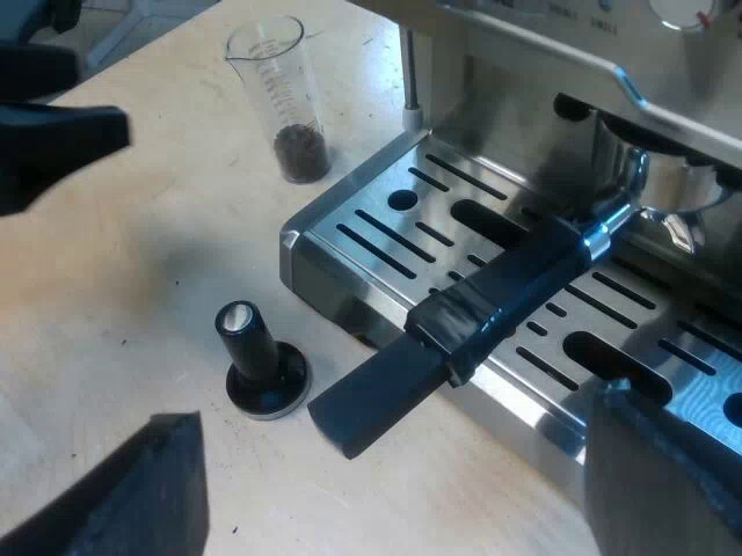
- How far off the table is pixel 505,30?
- 241 mm
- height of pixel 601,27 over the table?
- 252 mm
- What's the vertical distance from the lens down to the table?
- 362 mm
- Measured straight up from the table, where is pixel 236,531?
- 0 mm
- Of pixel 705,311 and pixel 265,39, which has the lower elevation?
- pixel 705,311
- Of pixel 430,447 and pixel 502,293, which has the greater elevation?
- pixel 502,293
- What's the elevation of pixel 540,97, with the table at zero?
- 119 mm
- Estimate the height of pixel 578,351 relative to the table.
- 51 mm
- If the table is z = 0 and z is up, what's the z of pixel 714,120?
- 238 mm
